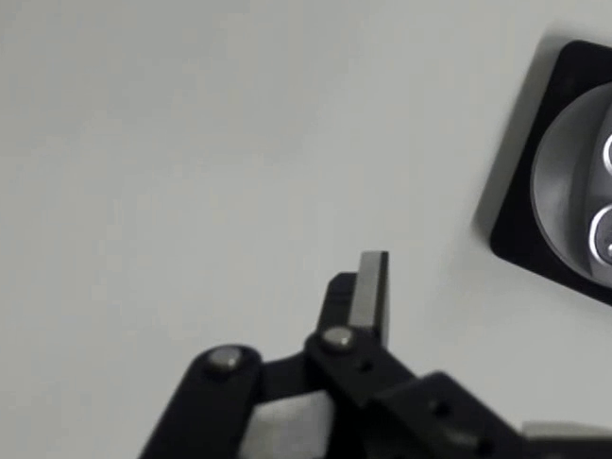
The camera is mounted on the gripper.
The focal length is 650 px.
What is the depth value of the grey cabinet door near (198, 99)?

I'd say 343 millimetres.

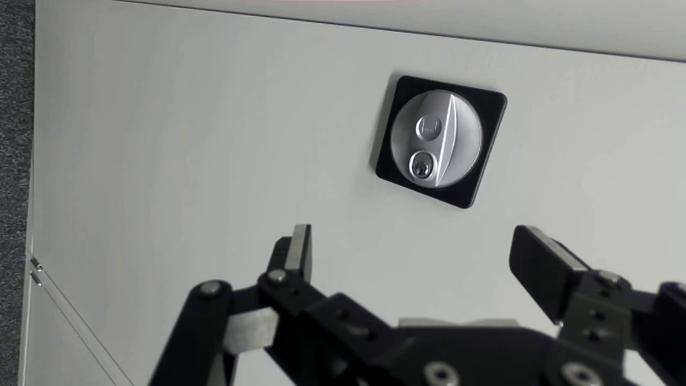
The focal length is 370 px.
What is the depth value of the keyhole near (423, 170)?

I'd say 293 millimetres.

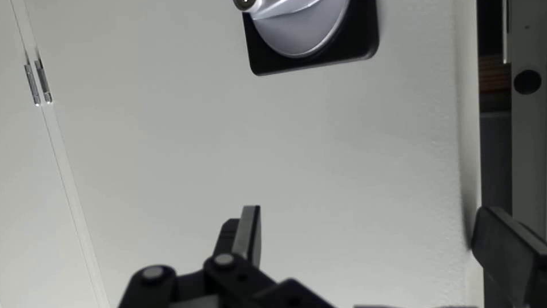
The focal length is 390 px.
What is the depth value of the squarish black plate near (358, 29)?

I'd say 162 millimetres.

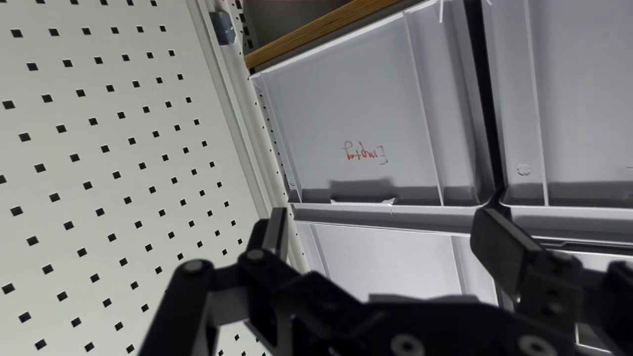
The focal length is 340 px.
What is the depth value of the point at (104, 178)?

I'd say 456 millimetres.

